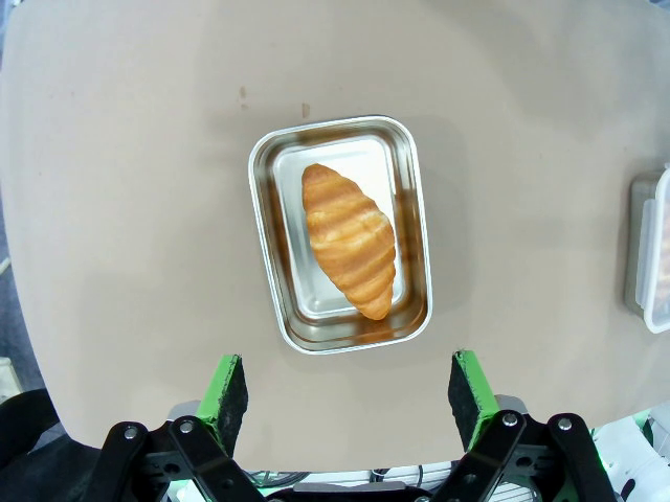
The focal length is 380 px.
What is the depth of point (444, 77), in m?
0.305
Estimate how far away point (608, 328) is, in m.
0.374
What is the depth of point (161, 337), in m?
0.367
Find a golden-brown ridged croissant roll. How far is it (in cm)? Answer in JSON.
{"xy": [350, 240], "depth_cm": 29.7}
